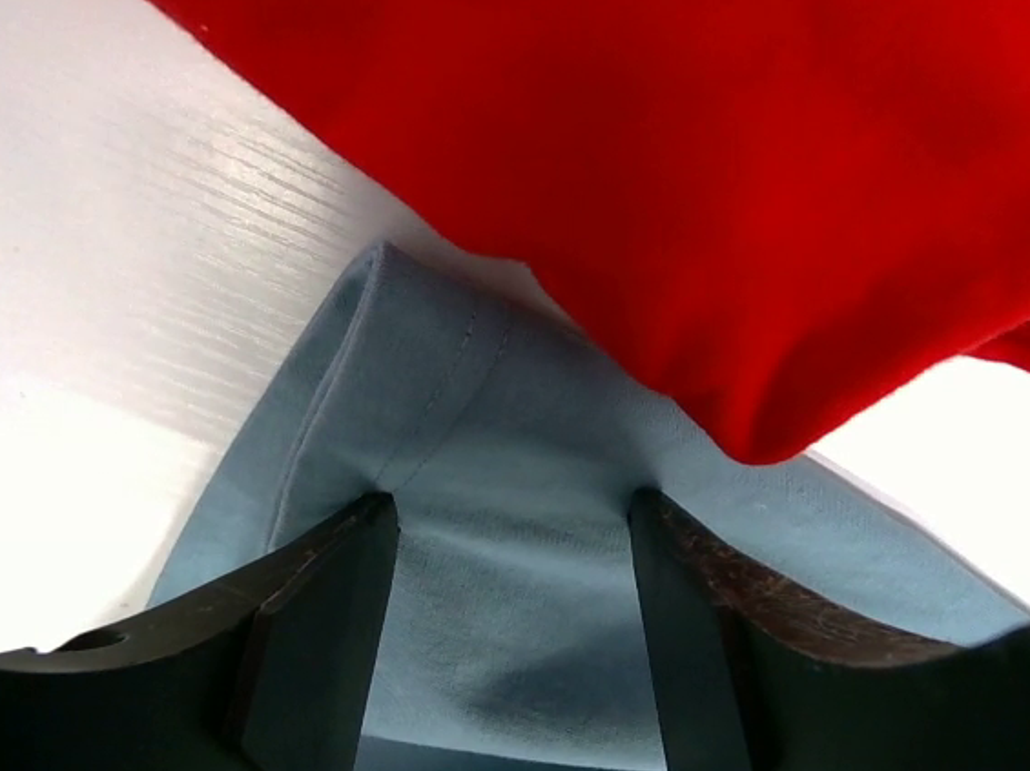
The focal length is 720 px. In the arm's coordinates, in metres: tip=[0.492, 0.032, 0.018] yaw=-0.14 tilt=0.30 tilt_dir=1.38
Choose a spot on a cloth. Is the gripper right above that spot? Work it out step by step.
Cloth: at (513, 733)
Spot straight below the gripper: (507, 501)
Error right in the image: about -0.001 m
Error up in the image: about -0.065 m
Image right, in the arm's axes = (cos(yaw), sin(yaw)) = (cos(-0.14), sin(-0.14)) = (0.990, -0.140)
Image up, in the arm's axes = (-sin(yaw), cos(yaw)) = (0.140, 0.990)
Move = error right * image right + error up * image up = -0.001 * (0.990, -0.140) + (-0.065) * (0.140, 0.990) = (-0.010, -0.064) m
Target = tip + move = (0.492, 0.032) + (-0.010, -0.064) = (0.482, -0.032) m
Distance to move = sqrt((-0.010)^2 + (-0.064)^2) = 0.065 m
Lined up (within 0.02 m)? 0.065 >= 0.02, so no
